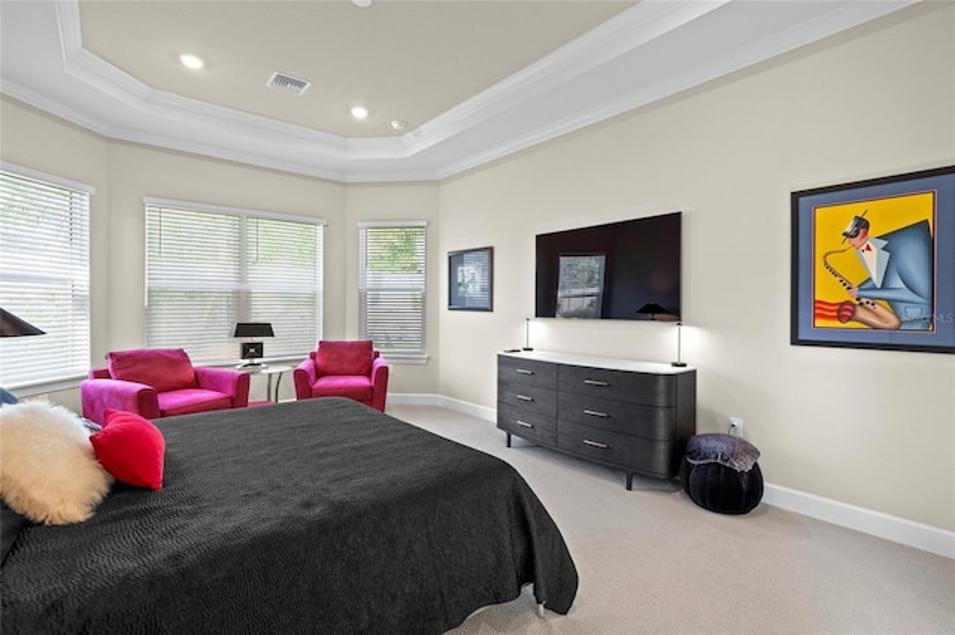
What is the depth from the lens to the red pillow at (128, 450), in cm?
162.2
